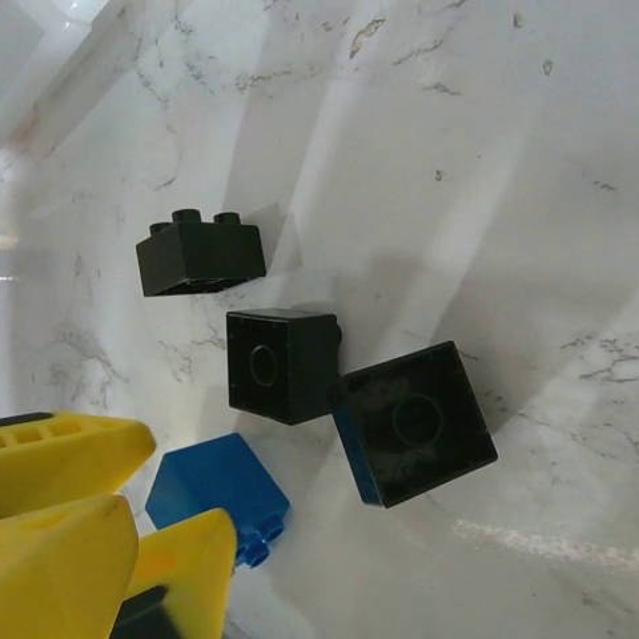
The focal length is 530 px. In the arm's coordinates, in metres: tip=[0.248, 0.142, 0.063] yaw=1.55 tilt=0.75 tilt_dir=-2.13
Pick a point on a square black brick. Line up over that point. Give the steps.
Square black brick: at (409, 420)
Where the gripper would land: (522, 453)
Error right in the image: about -0.018 m
Error up in the image: about 0.011 m
Image right, in the arm's axes = (cos(yaw), sin(yaw)) = (cos(1.55), sin(1.55)) = (0.021, 1.000)
Image up, in the arm's axes = (-sin(yaw), cos(yaw)) = (-1.000, 0.021)
Move = error right * image right + error up * image up = -0.018 * (0.021, 1.000) + 0.011 * (-1.000, 0.021) = (-0.011, -0.018) m
New position = tip + move = (0.248, 0.142) + (-0.011, -0.018) = (0.237, 0.124) m
Length of the move = sqrt((-0.011)^2 + (-0.018)^2) = 0.021 m
Lined up before moving (within 0.02 m)? 0.021 >= 0.02, so no
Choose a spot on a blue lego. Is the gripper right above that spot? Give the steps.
Blue lego: at (217, 473)
Where the gripper would land: (522, 453)
Error right in the image: about -0.112 m
Error up in the image: about -0.026 m
Image right, in the arm's axes = (cos(yaw), sin(yaw)) = (cos(1.55), sin(1.55)) = (0.021, 1.000)
Image up, in the arm's axes = (-sin(yaw), cos(yaw)) = (-1.000, 0.021)
Move = error right * image right + error up * image up = -0.112 * (0.021, 1.000) + (-0.026) * (-1.000, 0.021) = (0.024, -0.113) m
New position = tip + move = (0.248, 0.142) + (0.024, -0.113) = (0.272, 0.029) m
Length of the move = sqrt(0.024^2 + (-0.113)^2) = 0.116 m
Lined up (within 0.02 m)? 0.116 >= 0.02, so no
